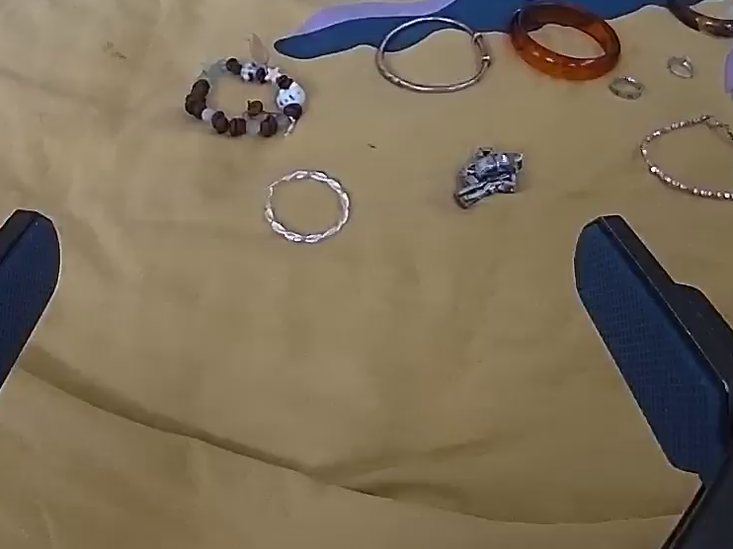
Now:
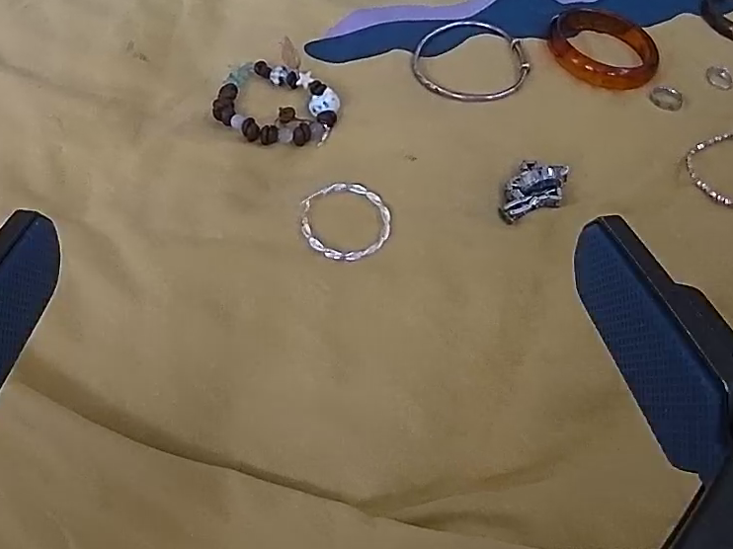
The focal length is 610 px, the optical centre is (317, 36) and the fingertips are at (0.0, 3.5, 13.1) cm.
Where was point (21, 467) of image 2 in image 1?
out of view
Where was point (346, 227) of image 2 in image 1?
[307, 212]
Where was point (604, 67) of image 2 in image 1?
[564, 59]
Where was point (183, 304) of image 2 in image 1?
[154, 286]
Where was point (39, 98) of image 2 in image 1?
[23, 96]
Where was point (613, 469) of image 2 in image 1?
[558, 445]
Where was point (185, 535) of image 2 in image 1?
[151, 506]
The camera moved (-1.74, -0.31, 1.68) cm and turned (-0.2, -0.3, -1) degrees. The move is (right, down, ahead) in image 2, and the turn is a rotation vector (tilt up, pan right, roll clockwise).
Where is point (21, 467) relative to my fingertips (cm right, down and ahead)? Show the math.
Same point in image 1: out of view, so can't triangulate
Estimated depth ≈ 16.3 cm
Right of the camera ≈ -10.9 cm
Down from the camera ≈ 15.9 cm
From the fingertips = (right, down, depth) − fingertips = (-10.9, 15.9, 16.3) − (0.0, 3.5, 13.1) = (-10.9, 12.4, 3.2) cm
Between the fingers? no
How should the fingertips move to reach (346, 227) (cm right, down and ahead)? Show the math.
Same point in image 1: (307, 212)
Lens distortion: small
Without the rotation = (307, 212) rotated by (0.2, 0.3, 1) degrees = (307, 210)
Disparity in x = 307 − 346 = -39 px
Pixels from centre = 307 − 317 = -10 px
Depth = (focal length × move right − pixels from centre × move ahead) / disparity = (610 × (-1.74) − (-10) × 1.68) / (-39) = (-1061.4 − (-16.8)) / (-39) = -1044.6 / (-39) = 26.8 cm
Right of the camera ≈ 1.3 cm
Down from the camera ≈ 8.7 cm
From the fingertips = (right, down, depth) − fingertips = (1.3, 8.7, 26.8) − (0.0, 3.5, 13.1) = (1.3, 5.2, 13.7) cm
Between the fingers? no
